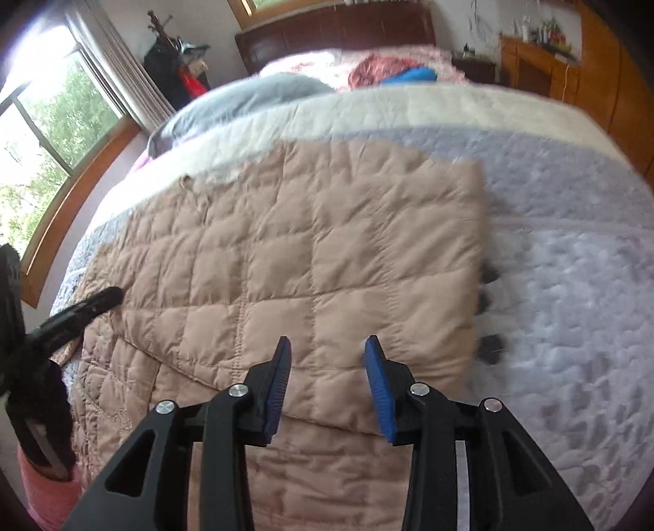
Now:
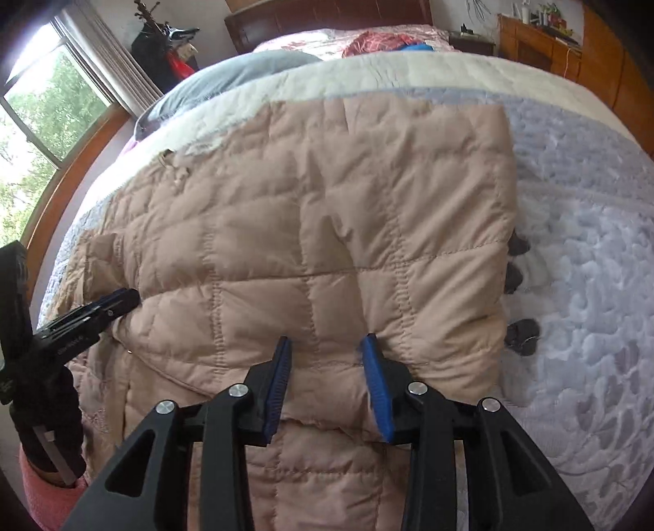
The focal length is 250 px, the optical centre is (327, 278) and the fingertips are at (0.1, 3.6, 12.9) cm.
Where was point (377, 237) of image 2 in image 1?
[372, 262]
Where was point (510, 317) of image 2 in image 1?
[482, 331]
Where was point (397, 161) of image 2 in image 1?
[391, 207]
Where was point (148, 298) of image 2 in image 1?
[171, 309]
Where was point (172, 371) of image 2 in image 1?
[199, 374]
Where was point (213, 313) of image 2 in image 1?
[238, 326]
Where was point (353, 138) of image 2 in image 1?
[356, 186]
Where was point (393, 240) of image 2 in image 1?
[385, 264]
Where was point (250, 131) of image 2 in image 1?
[266, 168]
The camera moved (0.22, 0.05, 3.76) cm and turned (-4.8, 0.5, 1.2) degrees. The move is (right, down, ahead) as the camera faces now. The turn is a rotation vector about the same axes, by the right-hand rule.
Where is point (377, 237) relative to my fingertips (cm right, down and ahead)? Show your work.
In image 1: (372, 262)
Lens distortion: small
Without the rotation = (372, 262) rotated by (4.8, -0.5, -1.2) degrees = (370, 240)
Parallax in x = 370 - 377 = -7 px, too small to triangulate
Depth by eye ≈ 11.6 cm
Right of the camera = (x - centre x) * depth / focal length = (377 - 327) * 11.6 / 250 = 2.3 cm
Down from the camera = (y - centre y) * depth / focal length = (237 - 278) * 11.6 / 250 = -1.9 cm
Offset = (right, down, depth) - fingertips = (2.3, -1.9, 11.6) - (0.1, 3.6, 12.9) = (2.2, -5.5, -1.3) cm
Between the fingers? no
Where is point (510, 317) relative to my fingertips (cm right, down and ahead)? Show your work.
In image 1: (482, 331)
Lens distortion: too large to triangulate
Depth by eye ≈ 11.2 cm
Right of the camera ≈ 10.3 cm
Down from the camera ≈ 2.2 cm
Offset = (right, down, depth) - fingertips = (10.3, 2.2, 11.2) - (0.1, 3.6, 12.9) = (10.2, -1.4, -1.7) cm
Between the fingers? no
